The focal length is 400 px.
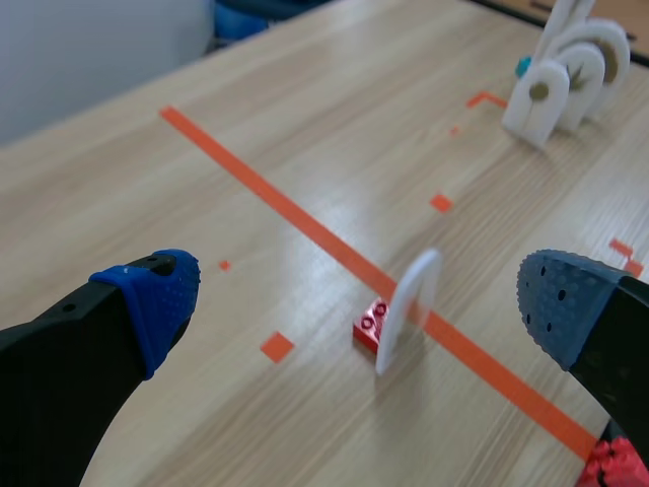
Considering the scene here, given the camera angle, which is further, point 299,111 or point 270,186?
point 299,111

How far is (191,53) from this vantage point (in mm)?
1600

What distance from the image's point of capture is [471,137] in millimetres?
459

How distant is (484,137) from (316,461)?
0.386 m

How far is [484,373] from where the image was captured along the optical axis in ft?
0.974

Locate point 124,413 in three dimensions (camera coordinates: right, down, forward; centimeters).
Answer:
(-14.2, 11.3, 27.5)

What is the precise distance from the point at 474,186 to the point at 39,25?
3.242ft

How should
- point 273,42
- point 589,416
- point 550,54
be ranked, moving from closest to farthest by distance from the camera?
point 589,416 < point 550,54 < point 273,42

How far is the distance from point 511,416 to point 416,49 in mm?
503

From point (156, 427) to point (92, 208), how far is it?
0.227m

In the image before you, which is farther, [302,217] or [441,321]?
[302,217]

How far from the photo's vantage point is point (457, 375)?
0.296m

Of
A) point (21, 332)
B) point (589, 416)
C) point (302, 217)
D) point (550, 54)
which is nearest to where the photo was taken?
point (21, 332)

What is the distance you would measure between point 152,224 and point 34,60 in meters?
0.776

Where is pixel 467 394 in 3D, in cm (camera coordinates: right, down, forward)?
(10.2, 10.4, 28.8)

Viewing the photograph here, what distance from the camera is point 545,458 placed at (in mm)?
264

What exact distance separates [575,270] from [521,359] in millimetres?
247

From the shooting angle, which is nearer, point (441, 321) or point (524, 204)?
point (441, 321)

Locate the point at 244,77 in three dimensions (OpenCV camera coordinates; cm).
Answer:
(-10.8, -22.8, 51.9)

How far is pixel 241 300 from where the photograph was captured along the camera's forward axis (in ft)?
1.081

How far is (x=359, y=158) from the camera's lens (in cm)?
43.3

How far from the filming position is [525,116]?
17.39 inches

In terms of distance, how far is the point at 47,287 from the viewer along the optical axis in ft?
1.089
